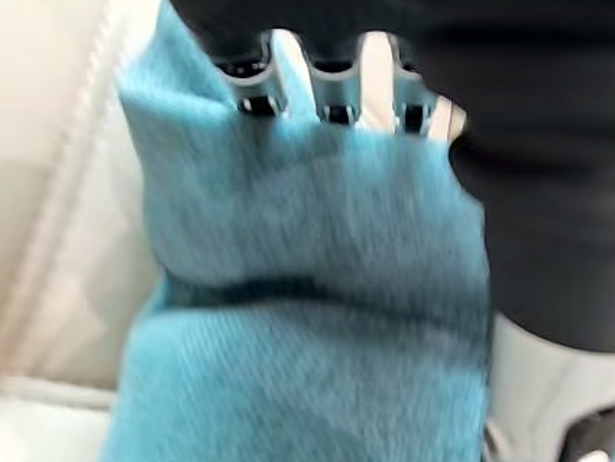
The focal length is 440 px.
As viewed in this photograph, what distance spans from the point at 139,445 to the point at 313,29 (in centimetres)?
10.7

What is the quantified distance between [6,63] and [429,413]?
14.1 centimetres

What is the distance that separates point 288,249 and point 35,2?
0.304 feet

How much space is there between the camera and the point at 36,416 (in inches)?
5.22

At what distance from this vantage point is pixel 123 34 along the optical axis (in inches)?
6.13

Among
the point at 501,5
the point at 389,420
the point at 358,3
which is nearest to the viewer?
the point at 501,5

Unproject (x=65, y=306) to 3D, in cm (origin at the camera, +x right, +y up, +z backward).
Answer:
(-6.8, -2.2, -13.7)

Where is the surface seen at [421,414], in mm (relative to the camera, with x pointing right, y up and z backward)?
(30, -49, -110)

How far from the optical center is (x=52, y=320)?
13.6 cm

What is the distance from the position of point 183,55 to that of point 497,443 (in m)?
0.135

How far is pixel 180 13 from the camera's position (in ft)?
0.291

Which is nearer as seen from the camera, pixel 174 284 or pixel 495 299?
pixel 495 299

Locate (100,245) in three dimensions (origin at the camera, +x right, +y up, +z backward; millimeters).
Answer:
(-60, -5, -142)

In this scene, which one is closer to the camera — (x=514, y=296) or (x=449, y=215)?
(x=514, y=296)

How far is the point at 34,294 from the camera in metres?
0.133

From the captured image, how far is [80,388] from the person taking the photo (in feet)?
0.457

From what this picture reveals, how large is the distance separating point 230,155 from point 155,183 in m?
0.023

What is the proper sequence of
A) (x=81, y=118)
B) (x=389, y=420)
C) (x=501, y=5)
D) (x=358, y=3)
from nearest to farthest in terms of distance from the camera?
(x=501, y=5) < (x=358, y=3) < (x=389, y=420) < (x=81, y=118)

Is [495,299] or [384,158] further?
[384,158]

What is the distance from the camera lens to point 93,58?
0.482 feet

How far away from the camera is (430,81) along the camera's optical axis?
61 mm

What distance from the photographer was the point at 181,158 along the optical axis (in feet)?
0.425

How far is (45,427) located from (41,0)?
117 millimetres
